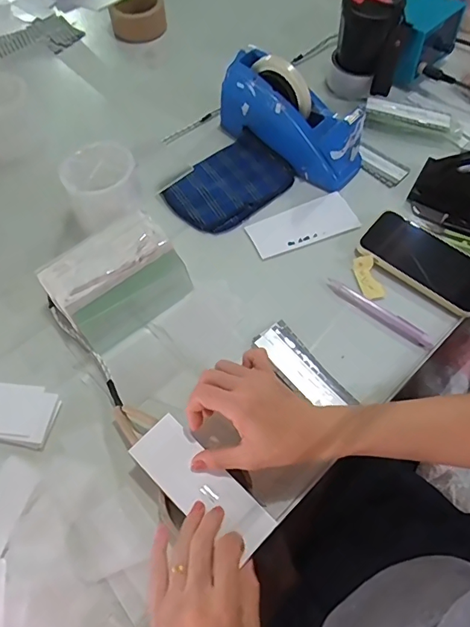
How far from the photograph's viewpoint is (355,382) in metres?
0.536

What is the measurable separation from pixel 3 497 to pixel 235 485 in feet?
0.724

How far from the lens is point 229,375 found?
443mm

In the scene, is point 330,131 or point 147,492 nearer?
point 147,492

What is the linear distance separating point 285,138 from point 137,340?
34.5 centimetres

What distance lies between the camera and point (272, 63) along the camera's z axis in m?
0.617

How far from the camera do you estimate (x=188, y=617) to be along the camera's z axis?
349 mm

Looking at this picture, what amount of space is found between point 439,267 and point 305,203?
0.196 m

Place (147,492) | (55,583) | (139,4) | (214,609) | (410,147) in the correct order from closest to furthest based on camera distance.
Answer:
(214,609) → (55,583) → (147,492) → (410,147) → (139,4)

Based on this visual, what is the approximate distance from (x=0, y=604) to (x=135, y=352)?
261 millimetres

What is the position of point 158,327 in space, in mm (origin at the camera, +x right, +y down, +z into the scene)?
(-91, 17, 557)

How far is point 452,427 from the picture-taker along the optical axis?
0.423m

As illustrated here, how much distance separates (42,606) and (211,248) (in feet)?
1.368

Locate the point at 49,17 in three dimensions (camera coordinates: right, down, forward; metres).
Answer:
(-0.341, -0.544, 0.867)

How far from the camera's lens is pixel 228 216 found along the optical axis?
0.634m

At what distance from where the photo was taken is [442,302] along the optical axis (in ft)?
1.874

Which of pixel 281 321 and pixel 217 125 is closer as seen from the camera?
pixel 281 321

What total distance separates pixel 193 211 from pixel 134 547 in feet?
1.338

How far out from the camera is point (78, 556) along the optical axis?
428 mm

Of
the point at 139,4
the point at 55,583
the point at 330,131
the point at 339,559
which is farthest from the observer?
the point at 139,4

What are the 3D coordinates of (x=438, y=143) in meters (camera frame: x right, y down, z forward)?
(0.299, -0.251, 0.694)

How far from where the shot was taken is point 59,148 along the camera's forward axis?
2.290 feet

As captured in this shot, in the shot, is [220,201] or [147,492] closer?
[147,492]
